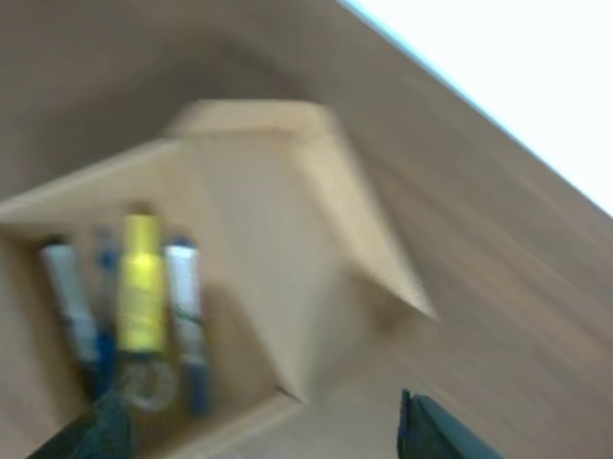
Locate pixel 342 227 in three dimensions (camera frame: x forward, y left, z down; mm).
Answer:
(443, -30, -1)

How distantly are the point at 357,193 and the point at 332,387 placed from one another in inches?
6.37

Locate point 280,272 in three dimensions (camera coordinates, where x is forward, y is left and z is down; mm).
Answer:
(365, 19, 30)

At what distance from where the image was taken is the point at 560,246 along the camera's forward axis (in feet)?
1.631

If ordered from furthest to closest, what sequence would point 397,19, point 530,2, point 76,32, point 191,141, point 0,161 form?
point 397,19, point 76,32, point 0,161, point 530,2, point 191,141

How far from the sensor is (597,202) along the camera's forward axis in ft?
1.685

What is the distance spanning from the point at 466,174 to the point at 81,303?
360 millimetres

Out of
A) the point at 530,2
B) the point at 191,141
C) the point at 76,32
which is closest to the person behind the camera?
the point at 191,141

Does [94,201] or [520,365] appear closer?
[94,201]

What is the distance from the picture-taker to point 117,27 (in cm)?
45.1

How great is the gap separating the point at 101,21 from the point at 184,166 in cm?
20.6

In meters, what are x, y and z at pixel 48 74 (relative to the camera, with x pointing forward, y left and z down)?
(0.429, 0.225, -0.135)

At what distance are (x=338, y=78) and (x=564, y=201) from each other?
0.808 feet

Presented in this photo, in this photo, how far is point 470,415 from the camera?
0.447m

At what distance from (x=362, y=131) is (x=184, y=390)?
27.6cm

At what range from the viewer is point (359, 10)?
0.503 m

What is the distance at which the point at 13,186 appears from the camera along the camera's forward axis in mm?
405

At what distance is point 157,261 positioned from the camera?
0.402 meters

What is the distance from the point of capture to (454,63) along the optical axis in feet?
1.584

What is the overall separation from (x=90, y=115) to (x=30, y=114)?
1.96 inches

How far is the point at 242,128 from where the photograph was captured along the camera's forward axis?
1.277 feet

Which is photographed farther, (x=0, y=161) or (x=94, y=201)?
(x=0, y=161)

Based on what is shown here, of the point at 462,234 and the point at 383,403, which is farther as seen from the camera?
the point at 462,234
